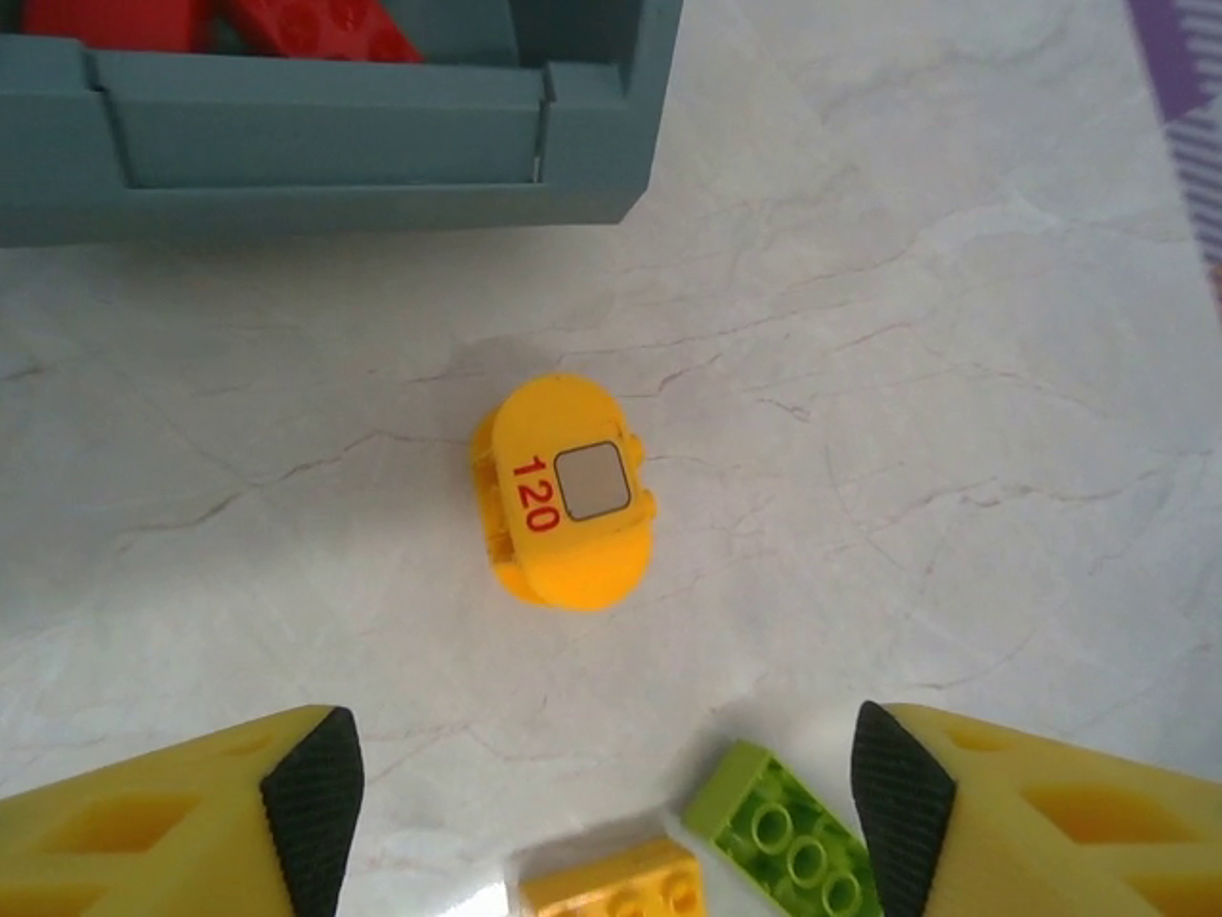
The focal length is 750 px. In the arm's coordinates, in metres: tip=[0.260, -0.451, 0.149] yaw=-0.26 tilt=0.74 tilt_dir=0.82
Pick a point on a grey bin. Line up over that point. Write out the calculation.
Grey bin: pixel (346, 144)
Where the gripper would land: (423, 668)
Gap right in the picture ≈ -0.031 m
Gap up in the picture ≈ 0.118 m
Picture right, in the arm's axes = (cos(yaw), sin(yaw)) = (cos(-0.26), sin(-0.26)) = (0.966, -0.257)
Picture up, in the arm's axes = (-sin(yaw), cos(yaw)) = (0.257, 0.966)
Move = gap right × picture right + gap up × picture up = -0.031 × (0.966, -0.257) + 0.118 × (0.257, 0.966) = (0.000, 0.122) m
Goal = tip + move = (0.260, -0.451) + (0.000, 0.122) = (0.260, -0.329) m
Distance to move = √(0.000² + 0.122²) = 0.122 m
Lined up already (within 0.02 m)? 0.122 ≥ 0.02, so no
